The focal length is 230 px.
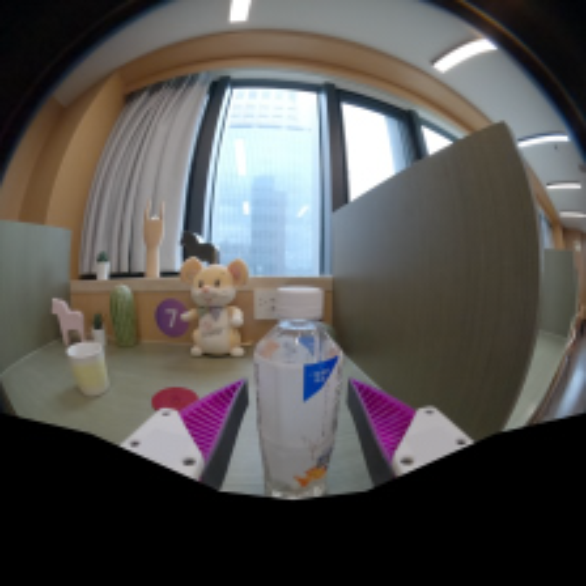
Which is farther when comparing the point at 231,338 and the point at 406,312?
the point at 231,338

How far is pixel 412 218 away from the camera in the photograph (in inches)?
11.85

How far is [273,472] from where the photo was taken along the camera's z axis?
14.6 cm

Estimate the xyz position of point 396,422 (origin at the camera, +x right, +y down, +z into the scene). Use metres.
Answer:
(0.049, 0.063, 0.089)

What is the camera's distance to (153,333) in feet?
2.027

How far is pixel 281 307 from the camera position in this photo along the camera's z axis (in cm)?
14.9

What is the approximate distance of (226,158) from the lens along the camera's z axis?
117.9 cm

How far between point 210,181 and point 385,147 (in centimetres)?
125.7

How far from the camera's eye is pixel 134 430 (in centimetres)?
22.4

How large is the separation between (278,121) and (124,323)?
58.01 inches

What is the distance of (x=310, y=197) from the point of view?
4.373ft

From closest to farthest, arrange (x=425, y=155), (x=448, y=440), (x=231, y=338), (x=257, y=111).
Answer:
(x=448, y=440) → (x=231, y=338) → (x=257, y=111) → (x=425, y=155)

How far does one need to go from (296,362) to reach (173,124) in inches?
52.99

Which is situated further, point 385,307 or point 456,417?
point 385,307

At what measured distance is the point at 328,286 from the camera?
27.36 inches

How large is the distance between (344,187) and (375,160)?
1.411ft

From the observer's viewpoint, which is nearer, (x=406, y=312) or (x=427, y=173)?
(x=427, y=173)

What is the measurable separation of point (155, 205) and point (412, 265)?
41.16 inches

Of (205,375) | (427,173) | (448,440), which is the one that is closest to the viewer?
(448,440)

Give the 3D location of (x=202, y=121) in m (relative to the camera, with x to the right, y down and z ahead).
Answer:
(-0.555, -1.040, 1.012)

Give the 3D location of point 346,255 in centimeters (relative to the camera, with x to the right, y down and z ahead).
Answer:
(13.5, -9.5, 57.1)

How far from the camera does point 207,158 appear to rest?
1.047 m

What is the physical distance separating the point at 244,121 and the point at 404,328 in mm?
1527
